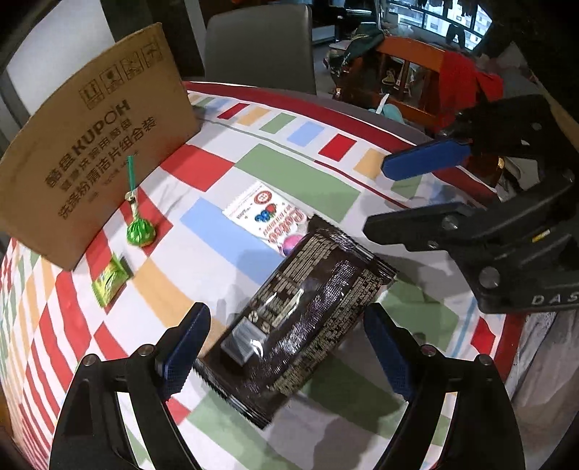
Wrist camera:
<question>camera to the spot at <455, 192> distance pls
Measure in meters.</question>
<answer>Its depth is about 0.162 m.</answer>
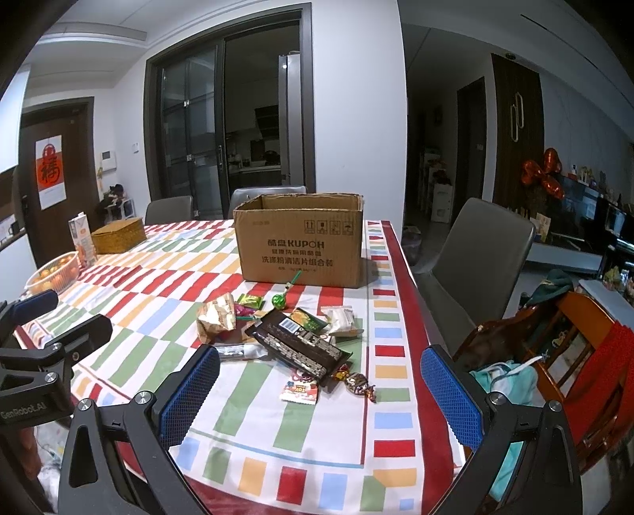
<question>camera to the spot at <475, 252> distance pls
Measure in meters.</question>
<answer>Its depth is about 0.702 m.</answer>
